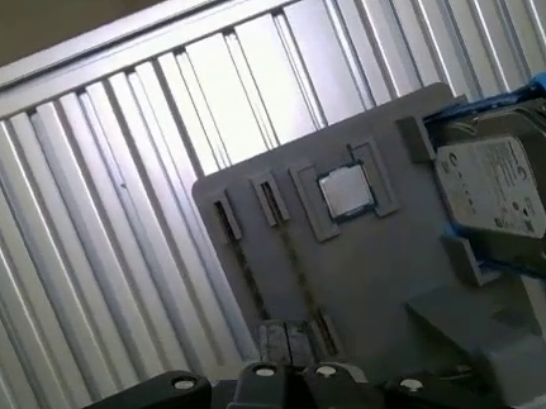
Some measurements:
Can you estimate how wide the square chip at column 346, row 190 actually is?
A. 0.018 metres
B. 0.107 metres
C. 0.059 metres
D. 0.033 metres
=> D. 0.033 metres
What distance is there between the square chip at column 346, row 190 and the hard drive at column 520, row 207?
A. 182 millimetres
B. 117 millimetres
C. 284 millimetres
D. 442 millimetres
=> B. 117 millimetres
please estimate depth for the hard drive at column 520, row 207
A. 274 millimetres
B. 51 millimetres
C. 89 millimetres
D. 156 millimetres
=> A. 274 millimetres
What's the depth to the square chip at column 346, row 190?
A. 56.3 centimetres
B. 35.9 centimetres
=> B. 35.9 centimetres
